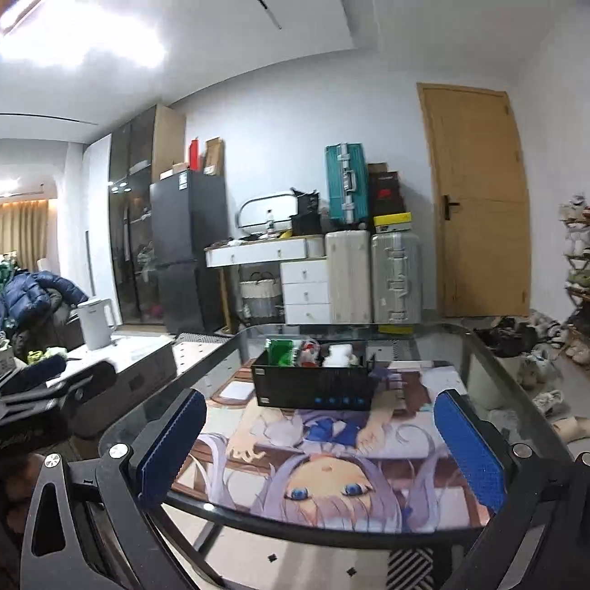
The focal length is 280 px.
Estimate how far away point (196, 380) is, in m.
0.55
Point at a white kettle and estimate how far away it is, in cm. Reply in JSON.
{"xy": [91, 312], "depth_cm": 96.3}
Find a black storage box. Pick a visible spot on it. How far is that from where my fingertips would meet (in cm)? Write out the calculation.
Where the fingertips would meet: pixel (322, 391), depth ≈ 12.9 cm
Black storage box: pixel (293, 388), depth ≈ 40.4 cm
Forward = object depth - fingertip depth = 40.4 - 12.9 = 27.5 cm
Right of the fingertips ≈ -4.1 cm
Down from the fingertips ≈ 7.3 cm
Straight-line distance = √(forward² + right² + down²) = √(27.5² + (-4.1)² + 7.3²) = 28.7 cm
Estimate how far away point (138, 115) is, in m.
1.92
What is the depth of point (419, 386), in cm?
44.6
